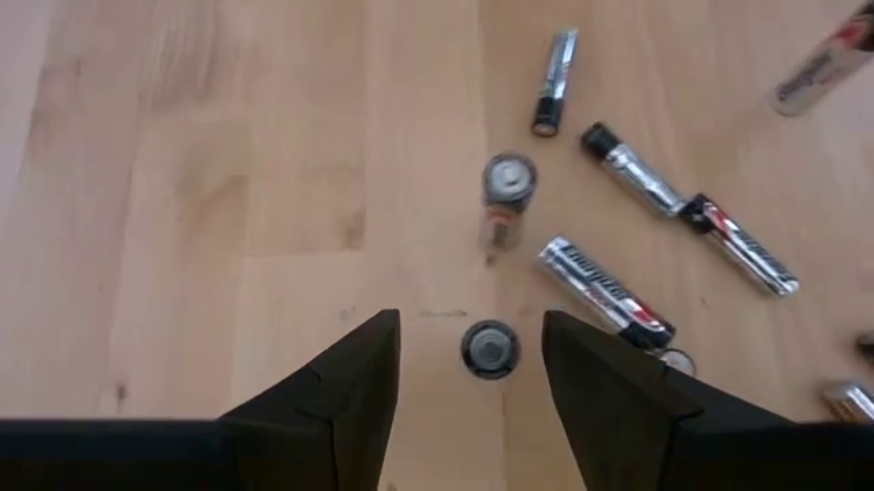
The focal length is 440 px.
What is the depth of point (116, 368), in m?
0.144
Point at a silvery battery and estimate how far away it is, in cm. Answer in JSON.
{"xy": [844, 49], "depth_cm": 13.3}
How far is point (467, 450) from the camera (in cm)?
13.3
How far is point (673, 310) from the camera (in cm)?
14.2
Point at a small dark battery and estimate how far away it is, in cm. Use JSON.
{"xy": [551, 102], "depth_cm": 15.7}
